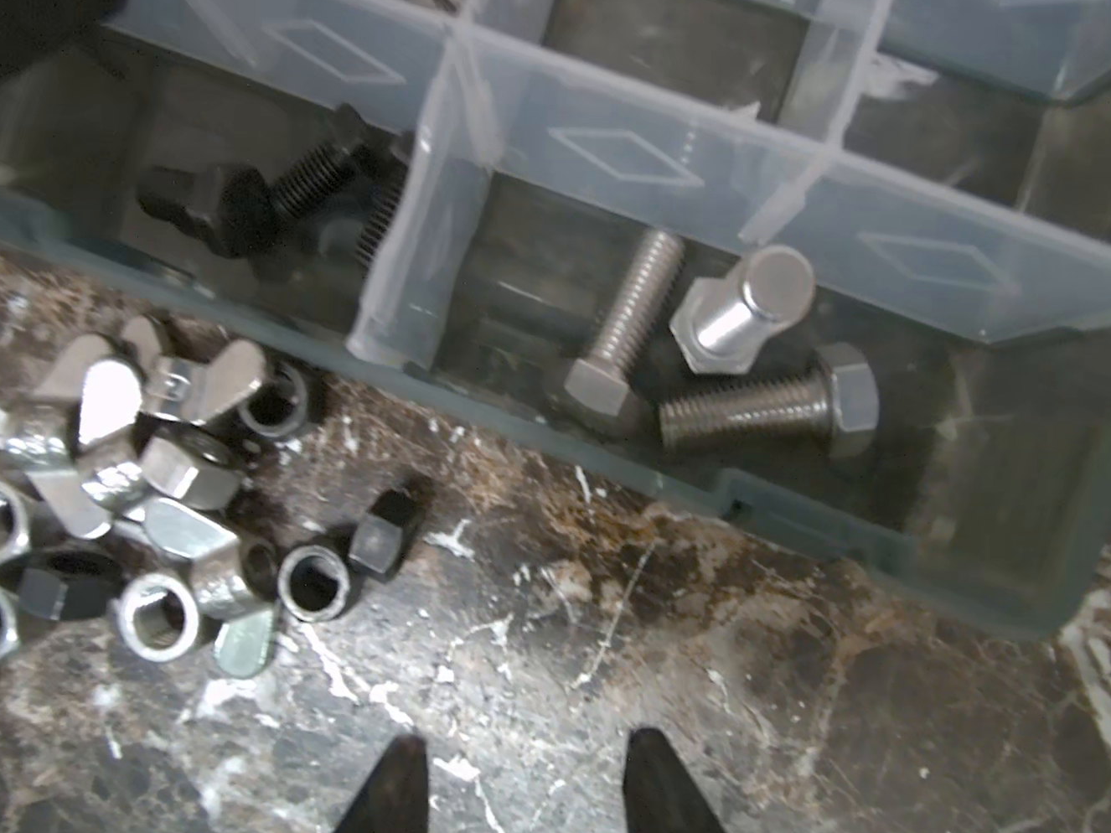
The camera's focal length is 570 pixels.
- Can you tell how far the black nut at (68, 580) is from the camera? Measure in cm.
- About 15.4 centimetres.
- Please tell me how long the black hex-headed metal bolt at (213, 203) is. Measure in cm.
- About 3.5 centimetres.
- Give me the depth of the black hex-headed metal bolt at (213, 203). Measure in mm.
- About 147 millimetres.
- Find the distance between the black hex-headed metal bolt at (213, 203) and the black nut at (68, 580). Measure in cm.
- About 10.3 centimetres.
